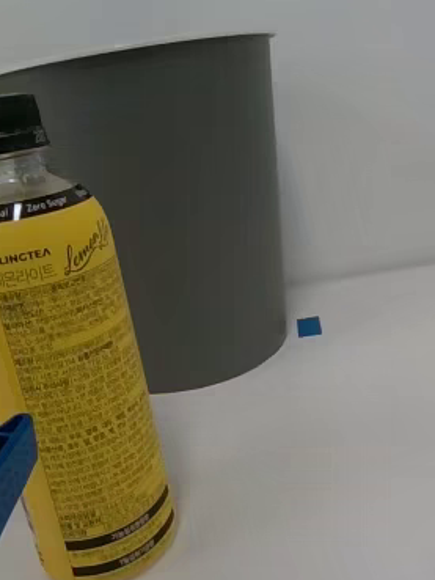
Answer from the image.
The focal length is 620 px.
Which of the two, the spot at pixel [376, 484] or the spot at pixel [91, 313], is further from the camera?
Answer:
the spot at pixel [376, 484]
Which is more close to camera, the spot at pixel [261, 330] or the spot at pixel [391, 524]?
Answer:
the spot at pixel [391, 524]
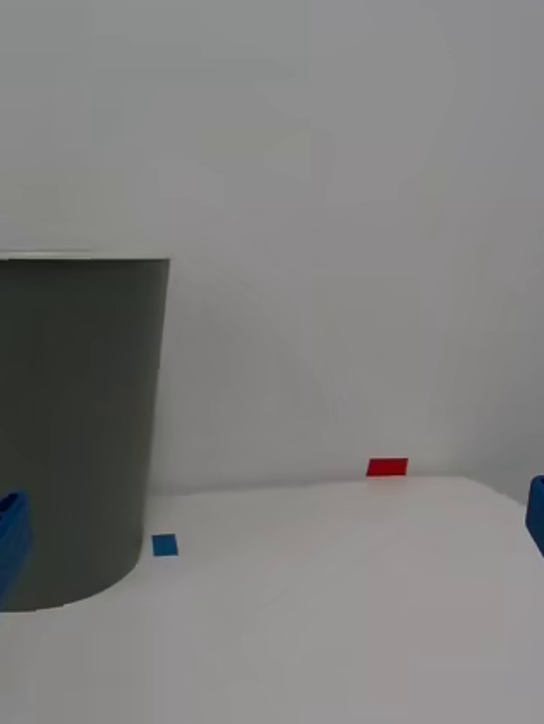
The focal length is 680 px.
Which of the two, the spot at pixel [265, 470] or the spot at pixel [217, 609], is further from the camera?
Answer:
the spot at pixel [265, 470]
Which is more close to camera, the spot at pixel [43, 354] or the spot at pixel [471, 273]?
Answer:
the spot at pixel [43, 354]
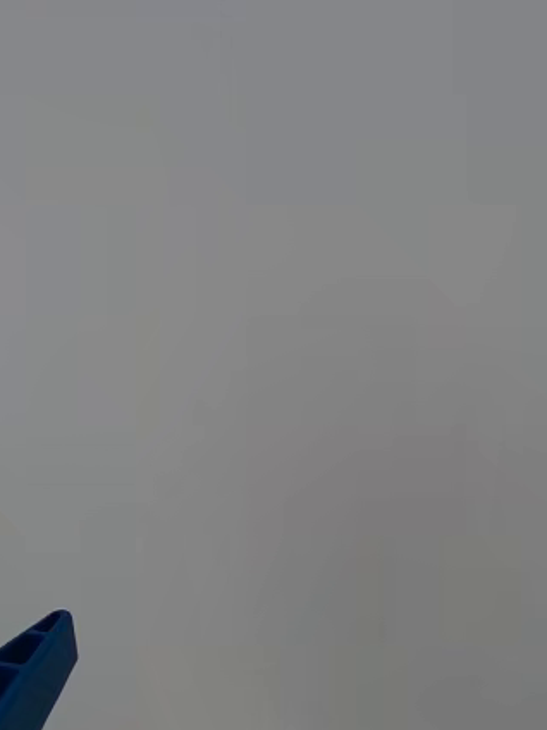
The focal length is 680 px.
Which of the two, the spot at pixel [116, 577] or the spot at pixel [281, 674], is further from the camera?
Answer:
the spot at pixel [116, 577]
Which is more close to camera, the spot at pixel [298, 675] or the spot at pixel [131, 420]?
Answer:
the spot at pixel [298, 675]
